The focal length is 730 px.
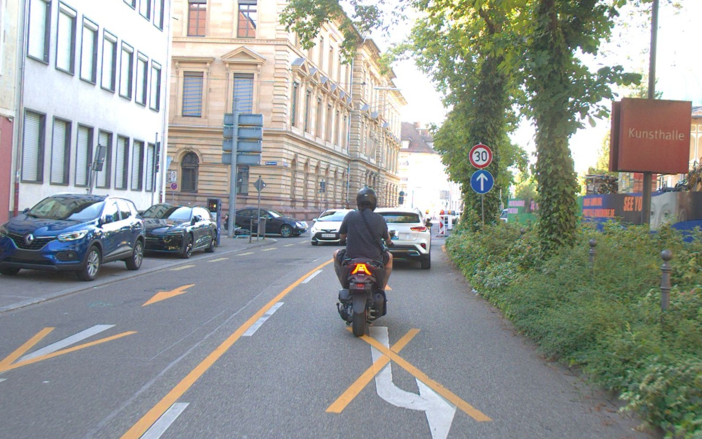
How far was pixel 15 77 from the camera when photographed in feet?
67.0

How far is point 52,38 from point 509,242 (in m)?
15.7

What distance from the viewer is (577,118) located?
11100mm

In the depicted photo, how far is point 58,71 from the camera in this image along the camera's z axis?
2295 centimetres

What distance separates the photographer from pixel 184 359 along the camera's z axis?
23.7 ft

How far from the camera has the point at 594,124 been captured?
38.2 feet

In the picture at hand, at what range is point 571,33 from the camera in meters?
11.1

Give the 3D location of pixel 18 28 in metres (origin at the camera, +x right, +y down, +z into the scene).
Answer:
(-9.25, -5.05, 20.44)

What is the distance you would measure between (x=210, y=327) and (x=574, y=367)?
4474mm

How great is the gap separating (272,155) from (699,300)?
39.9 m

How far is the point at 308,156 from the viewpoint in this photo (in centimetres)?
5224

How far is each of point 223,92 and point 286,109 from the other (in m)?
4.13

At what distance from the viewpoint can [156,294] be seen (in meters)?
12.7

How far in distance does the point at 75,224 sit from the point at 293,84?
34531 millimetres

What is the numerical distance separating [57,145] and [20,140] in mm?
2872

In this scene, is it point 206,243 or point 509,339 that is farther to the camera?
point 206,243

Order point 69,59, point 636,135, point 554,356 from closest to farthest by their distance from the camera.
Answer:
1. point 554,356
2. point 636,135
3. point 69,59

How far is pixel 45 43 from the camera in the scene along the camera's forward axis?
22.3 meters

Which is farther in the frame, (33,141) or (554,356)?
(33,141)

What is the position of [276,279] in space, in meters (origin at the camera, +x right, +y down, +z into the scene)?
(-1.56, 1.19, 15.40)

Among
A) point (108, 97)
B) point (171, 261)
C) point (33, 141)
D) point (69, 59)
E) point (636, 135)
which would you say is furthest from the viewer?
point (108, 97)

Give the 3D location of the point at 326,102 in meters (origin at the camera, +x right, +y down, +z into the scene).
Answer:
(-1.94, -8.83, 57.55)

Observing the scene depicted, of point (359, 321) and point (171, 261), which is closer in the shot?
point (359, 321)
